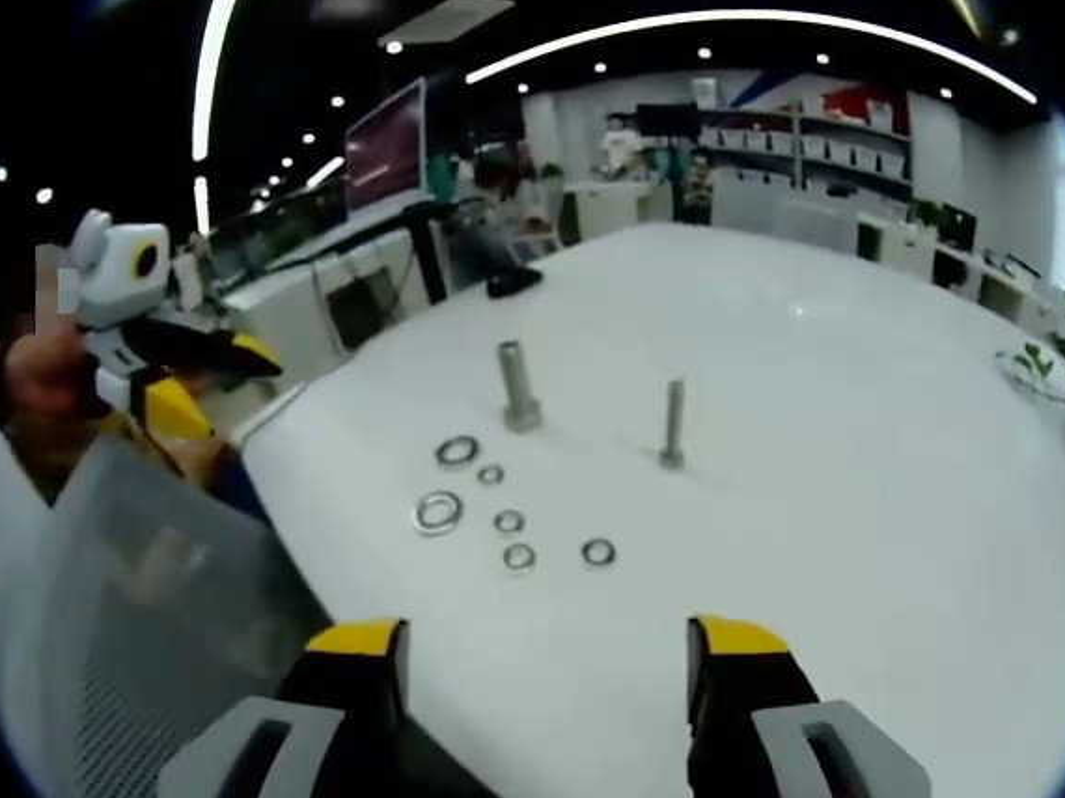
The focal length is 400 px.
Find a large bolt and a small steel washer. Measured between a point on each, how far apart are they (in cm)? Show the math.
Large bolt: at (525, 416), depth ≈ 30.2 cm
Small steel washer: at (429, 522), depth ≈ 24.8 cm
Offset across the image ≈ 9.5 cm
Depth offset = 30.2 - 24.8 = 5.4 cm
Total distance = sqrt(offset across the image^2 + depth offset^2) = sqrt(9.5^2 + 5.4^2) = 10.9 cm
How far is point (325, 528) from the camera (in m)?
0.258
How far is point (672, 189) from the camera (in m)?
2.911
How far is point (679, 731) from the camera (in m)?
0.128
